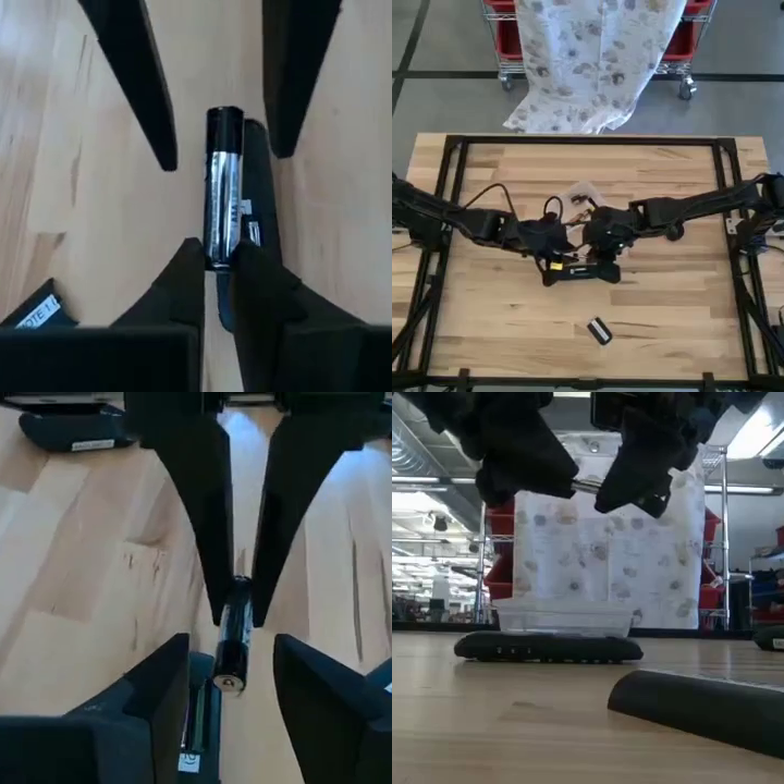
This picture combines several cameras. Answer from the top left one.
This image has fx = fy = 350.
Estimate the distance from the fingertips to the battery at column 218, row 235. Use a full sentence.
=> The straight-line distance between the gripper tips and the battery at column 218, row 235 is 0.017 meters.
